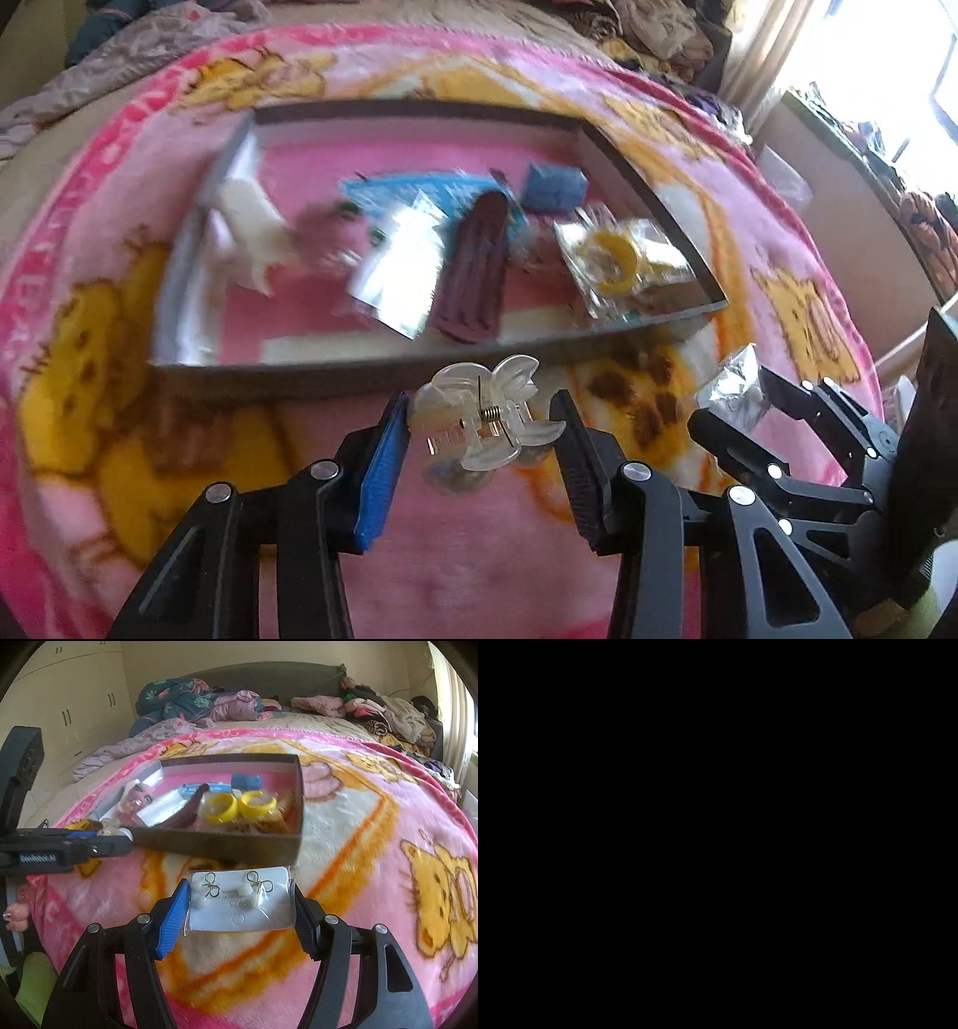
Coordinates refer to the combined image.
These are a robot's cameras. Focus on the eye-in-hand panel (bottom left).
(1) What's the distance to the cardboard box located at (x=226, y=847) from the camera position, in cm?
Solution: 16.2 centimetres
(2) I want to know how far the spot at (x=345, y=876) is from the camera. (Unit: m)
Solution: 0.146 metres
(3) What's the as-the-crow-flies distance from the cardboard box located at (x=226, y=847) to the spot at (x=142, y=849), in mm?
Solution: 117 millimetres
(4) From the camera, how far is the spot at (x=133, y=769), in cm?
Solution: 47.7 centimetres
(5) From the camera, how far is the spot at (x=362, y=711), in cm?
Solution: 93.2 centimetres
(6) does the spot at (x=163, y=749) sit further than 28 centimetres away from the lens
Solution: yes
